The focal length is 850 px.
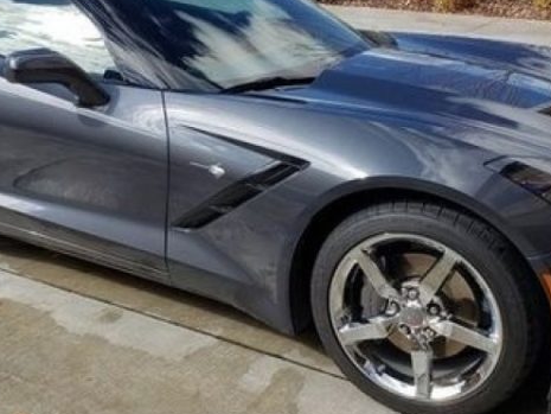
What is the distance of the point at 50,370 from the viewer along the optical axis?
9.42 ft

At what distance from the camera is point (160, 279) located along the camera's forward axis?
3041 millimetres

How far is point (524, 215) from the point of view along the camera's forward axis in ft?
7.60

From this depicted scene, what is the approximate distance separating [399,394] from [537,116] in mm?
982

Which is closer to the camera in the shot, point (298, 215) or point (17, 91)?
point (298, 215)

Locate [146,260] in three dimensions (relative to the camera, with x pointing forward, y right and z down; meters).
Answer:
(3.00, -0.46, 0.19)

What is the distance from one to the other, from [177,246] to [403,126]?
2.92ft

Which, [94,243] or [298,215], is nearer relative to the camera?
[298,215]

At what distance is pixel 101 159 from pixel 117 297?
0.66 m

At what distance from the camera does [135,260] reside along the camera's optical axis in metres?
3.03

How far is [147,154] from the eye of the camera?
2845mm

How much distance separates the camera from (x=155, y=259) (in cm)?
297

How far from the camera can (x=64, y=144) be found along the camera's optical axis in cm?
302

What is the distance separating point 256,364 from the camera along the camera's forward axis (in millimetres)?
2914

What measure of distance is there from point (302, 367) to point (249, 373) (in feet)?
0.60

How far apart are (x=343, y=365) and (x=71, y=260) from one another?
146cm

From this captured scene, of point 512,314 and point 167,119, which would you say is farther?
point 167,119

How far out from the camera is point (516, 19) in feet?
33.4

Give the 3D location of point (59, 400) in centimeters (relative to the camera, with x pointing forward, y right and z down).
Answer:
(271, -68, 60)

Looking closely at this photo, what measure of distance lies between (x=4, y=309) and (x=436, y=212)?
1.75 meters

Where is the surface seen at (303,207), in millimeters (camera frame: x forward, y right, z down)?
(2591, 86, -2)
